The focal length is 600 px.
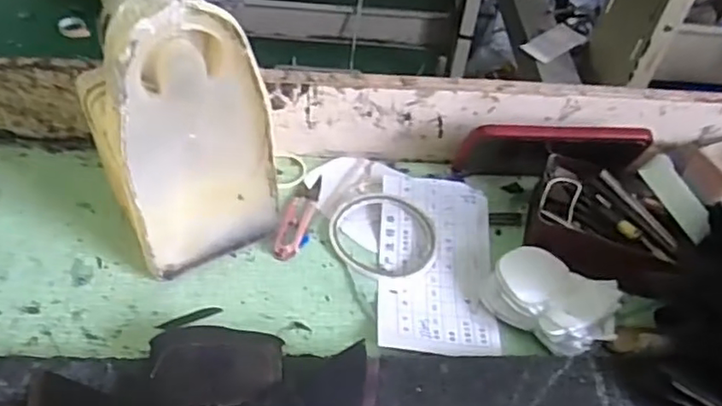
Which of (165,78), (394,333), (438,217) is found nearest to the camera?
(165,78)

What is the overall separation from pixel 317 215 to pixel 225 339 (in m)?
0.157

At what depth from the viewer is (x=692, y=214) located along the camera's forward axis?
47.2 centimetres

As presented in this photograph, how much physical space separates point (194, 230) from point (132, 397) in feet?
0.449

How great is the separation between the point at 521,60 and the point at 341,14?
0.526 metres

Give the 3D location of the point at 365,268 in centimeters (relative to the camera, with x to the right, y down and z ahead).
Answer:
(0.3, 5.5, 49.2)

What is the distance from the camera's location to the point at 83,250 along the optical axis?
0.480 m

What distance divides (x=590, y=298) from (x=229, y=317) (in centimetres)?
27.5

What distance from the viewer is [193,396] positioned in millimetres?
365

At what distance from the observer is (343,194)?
1.782 feet

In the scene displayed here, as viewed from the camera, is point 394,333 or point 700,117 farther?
point 700,117

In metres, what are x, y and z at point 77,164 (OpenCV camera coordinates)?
(-0.255, -0.033, 0.541)

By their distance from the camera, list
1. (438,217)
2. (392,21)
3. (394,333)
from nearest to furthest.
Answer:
1. (394,333)
2. (438,217)
3. (392,21)

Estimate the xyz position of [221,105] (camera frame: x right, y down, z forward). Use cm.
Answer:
(-9.5, -6.4, 41.6)

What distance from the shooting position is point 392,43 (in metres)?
1.843

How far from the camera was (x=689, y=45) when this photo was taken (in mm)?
1765

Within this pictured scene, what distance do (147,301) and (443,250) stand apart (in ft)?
0.792

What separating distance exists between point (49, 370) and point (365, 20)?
156.4 centimetres

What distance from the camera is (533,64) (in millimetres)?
1673

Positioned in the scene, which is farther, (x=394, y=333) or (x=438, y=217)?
(x=438, y=217)

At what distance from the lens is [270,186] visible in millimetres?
476

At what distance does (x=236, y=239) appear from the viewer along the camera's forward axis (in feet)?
1.604

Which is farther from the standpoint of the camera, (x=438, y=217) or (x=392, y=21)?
(x=392, y=21)
